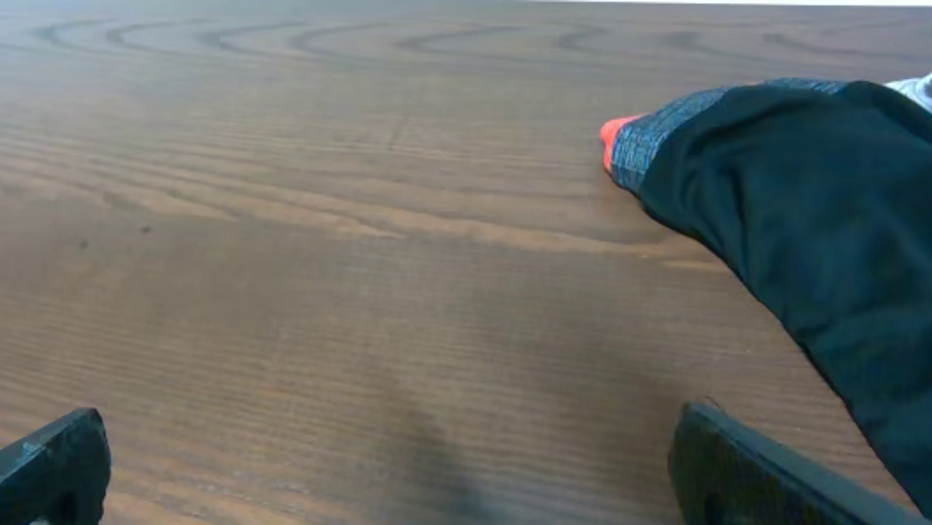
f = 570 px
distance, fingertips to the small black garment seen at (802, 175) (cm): 28.9
